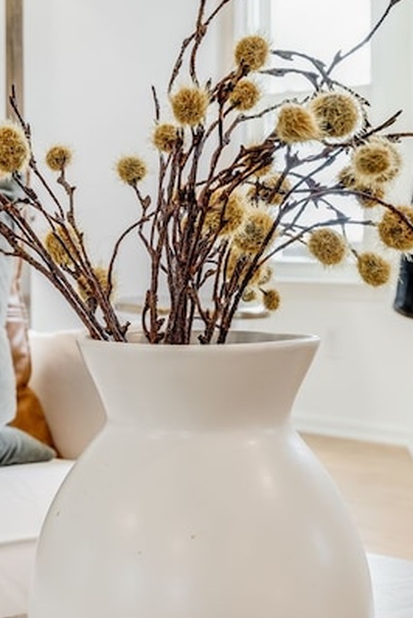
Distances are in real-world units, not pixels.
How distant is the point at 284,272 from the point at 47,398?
3705mm

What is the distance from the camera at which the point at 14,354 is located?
209 centimetres

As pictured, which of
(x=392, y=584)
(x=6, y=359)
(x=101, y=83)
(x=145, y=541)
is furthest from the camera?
(x=101, y=83)

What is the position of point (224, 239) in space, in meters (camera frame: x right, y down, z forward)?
(0.01, -0.04, 0.86)

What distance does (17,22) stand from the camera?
2.50m

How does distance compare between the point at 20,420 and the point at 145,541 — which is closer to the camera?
the point at 145,541

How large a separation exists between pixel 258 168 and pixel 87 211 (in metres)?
2.10

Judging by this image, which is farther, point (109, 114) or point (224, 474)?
point (109, 114)

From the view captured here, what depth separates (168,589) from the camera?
79cm

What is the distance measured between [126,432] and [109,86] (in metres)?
2.21

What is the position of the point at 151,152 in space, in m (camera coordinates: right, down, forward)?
(-0.13, -0.36, 3.11)

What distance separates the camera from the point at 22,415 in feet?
6.83

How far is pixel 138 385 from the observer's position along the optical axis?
83 cm

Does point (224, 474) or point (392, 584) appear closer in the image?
point (224, 474)

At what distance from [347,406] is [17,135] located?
4815mm

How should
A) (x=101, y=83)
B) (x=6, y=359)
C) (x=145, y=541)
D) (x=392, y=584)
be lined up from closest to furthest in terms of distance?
1. (x=145, y=541)
2. (x=392, y=584)
3. (x=6, y=359)
4. (x=101, y=83)

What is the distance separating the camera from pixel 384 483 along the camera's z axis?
450 cm

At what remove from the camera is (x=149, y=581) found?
2.59ft

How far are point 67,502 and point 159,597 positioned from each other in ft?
0.33

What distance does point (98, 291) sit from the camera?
86 cm

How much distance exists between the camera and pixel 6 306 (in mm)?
2027

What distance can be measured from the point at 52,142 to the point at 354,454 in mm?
2597

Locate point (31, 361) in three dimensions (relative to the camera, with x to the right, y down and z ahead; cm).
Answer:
(-28, 8, 214)
